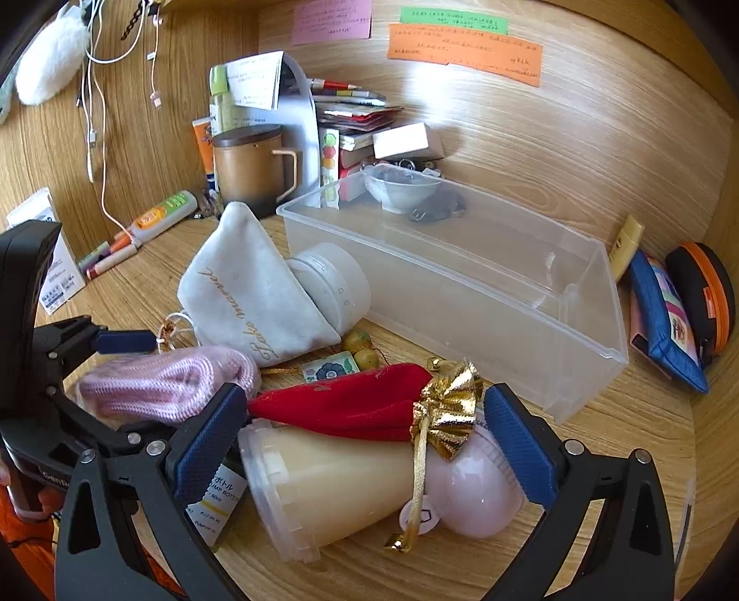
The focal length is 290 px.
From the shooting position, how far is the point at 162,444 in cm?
6.1

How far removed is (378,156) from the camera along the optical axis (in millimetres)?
324

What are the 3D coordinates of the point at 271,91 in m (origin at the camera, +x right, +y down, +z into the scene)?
(-0.097, -0.223, 0.222)

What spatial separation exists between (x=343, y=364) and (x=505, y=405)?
112mm

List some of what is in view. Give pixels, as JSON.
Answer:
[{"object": "clear plastic bin", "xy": [461, 296]}]

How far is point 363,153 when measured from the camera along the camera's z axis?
329mm

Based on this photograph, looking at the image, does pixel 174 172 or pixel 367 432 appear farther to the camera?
pixel 174 172

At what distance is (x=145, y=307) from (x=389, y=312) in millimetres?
234

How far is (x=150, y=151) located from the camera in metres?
0.288

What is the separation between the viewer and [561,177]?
281 millimetres

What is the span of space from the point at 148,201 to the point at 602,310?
0.564m

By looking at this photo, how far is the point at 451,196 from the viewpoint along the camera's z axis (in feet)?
0.897

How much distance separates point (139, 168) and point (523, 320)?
49.3cm

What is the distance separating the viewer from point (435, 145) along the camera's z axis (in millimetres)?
316

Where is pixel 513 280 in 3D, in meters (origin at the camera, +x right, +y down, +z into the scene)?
(0.157, -0.029, 0.271)

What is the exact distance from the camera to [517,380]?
0.172 m

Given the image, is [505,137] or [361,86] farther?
[361,86]

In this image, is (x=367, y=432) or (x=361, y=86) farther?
(x=361, y=86)
